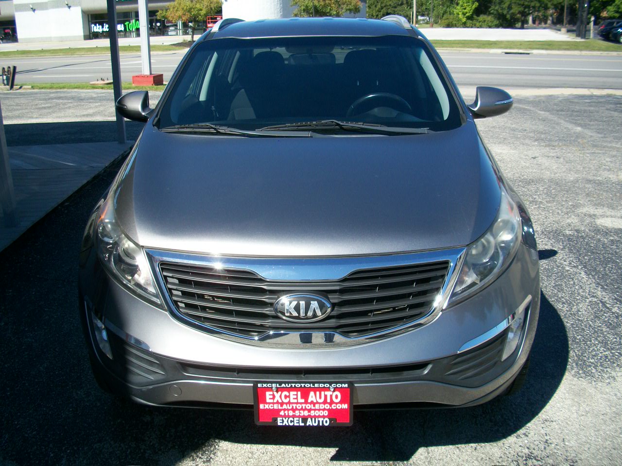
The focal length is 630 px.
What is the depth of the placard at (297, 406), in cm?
199.4
